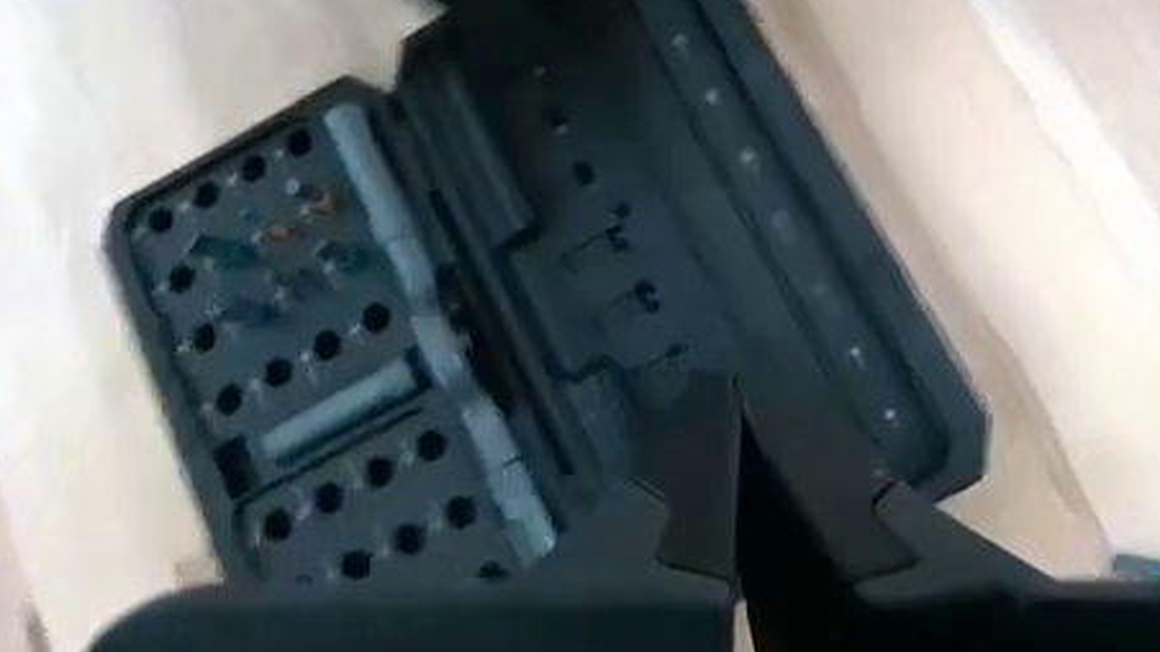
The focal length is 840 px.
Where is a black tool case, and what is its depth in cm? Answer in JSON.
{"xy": [440, 278], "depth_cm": 21.9}
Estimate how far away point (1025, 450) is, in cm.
20.0
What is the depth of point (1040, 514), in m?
0.197
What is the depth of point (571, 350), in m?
0.211
